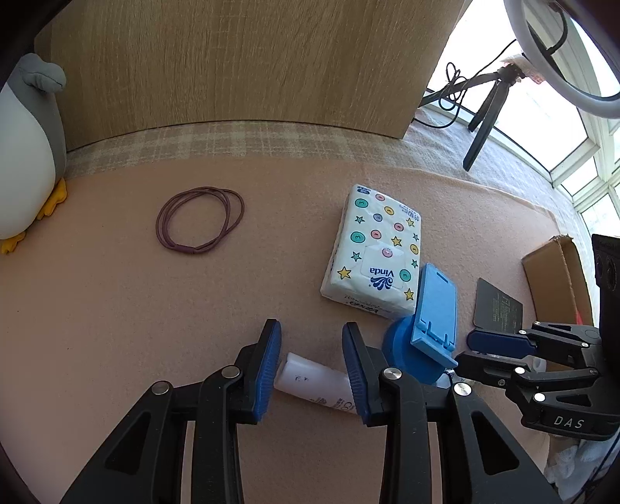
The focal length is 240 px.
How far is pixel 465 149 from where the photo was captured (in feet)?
0.976

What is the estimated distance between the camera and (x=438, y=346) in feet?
0.412

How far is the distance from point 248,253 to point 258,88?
0.486 ft

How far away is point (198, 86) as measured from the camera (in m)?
0.144

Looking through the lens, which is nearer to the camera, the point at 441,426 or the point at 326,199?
the point at 441,426

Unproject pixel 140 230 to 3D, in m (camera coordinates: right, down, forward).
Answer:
(-0.113, -0.022, 0.126)

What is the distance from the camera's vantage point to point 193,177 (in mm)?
152

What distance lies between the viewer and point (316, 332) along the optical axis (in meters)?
0.133

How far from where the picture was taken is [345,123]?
213 millimetres

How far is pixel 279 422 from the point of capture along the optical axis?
0.108m

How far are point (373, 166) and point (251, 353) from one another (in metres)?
0.185

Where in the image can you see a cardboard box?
[554,271]

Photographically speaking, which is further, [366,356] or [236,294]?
[236,294]

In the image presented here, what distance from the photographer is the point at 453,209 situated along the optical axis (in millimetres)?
212

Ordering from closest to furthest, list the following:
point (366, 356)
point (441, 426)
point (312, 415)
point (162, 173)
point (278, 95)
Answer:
point (441, 426) → point (366, 356) → point (312, 415) → point (162, 173) → point (278, 95)

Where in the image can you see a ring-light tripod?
[484, 128]

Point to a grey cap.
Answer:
[310, 374]

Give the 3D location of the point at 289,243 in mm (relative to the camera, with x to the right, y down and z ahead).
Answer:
(-14, -13, 150)

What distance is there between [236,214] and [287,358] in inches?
3.77

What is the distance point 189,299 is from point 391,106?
251mm
